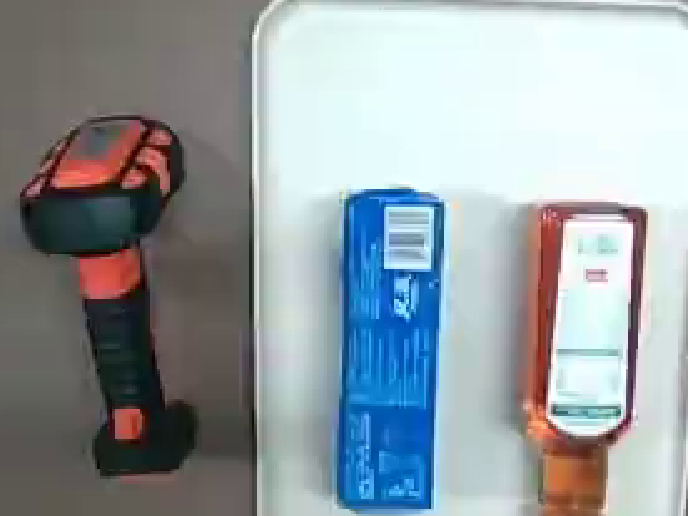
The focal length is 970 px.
Operator: how far is it the spot at (165, 290) to the spot at (88, 105)
Give it in millimetres. No need to be exact. Number only.
Robot: 112
Operator: What's the range from the camera to the spot at (589, 163)? Give it in millimetres. No need to be exact. Number only.
Robot: 560
Operator: what is distance of the spot at (270, 258) to the camera
Give it in millimetres. No need to be exact. Number only.
Robot: 579
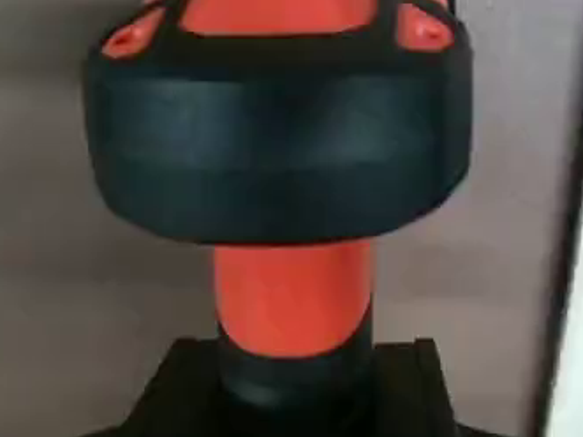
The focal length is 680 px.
Operator: how far is it the spot at (502, 155) to the spot at (546, 404)
Give it in millimetres. No need to be exact. Number only.
Robot: 105
Operator: What's the range from the camera to the spot at (196, 67)? Give it in millimetres. No need to be exact. Number only.
Robot: 81
Operator: what is distance of the spot at (360, 104) to the camera
Give it in millimetres. No need to be exact. Number only.
Robot: 80
